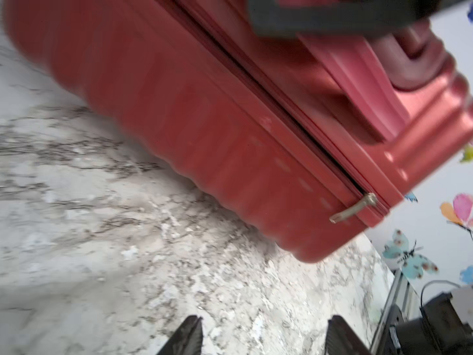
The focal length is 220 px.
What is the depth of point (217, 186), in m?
0.218
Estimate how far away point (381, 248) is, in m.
0.710
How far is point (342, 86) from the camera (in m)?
0.129
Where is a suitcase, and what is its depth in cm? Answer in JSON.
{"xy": [229, 101], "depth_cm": 16.5}
